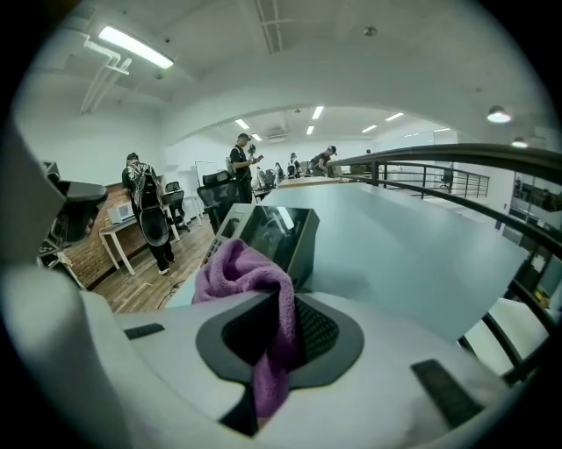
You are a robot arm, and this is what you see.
Operator: Which object lies further away from the lens, the surface at (x=334, y=257) or the surface at (x=286, y=234)?
Robot: surface at (x=334, y=257)
Operator: Tell me how far into the scene the surface at (x=283, y=229) sits, measured from the camera. Give it in centimetres. Round it. Just the number.
Robot: 15
Operator: What distance is the surface at (x=200, y=193) from the camera at? Give it in centimetres. Round it. Just the number.
Robot: 129
Operator: Check: the surface at (x=238, y=103) nearer than 100 cm to camera?
Robot: no
Operator: Guess how far the surface at (x=309, y=195) is from the lens. Give it in centimetres. Round it. Just the number.
Robot: 79
